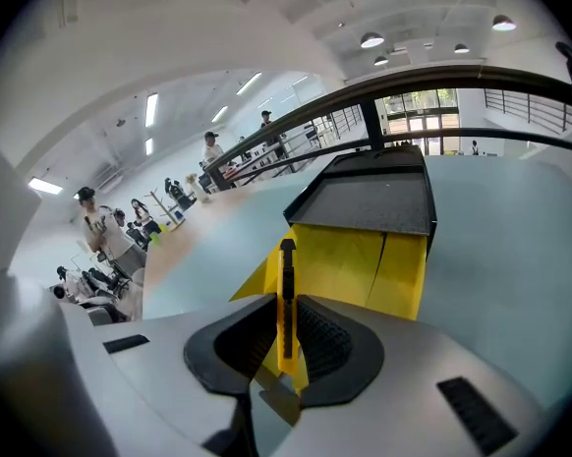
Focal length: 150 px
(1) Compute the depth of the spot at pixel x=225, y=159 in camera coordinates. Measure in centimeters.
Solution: About 113 cm.
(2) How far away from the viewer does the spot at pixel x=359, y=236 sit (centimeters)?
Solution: About 22 cm.
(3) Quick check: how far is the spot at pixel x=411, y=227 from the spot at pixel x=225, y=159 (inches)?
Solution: About 52 in.
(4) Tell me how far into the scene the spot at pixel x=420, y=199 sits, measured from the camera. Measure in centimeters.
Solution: About 15 cm.
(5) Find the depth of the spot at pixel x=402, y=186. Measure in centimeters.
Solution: About 18 cm.
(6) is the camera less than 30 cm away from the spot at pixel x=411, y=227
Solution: Yes.
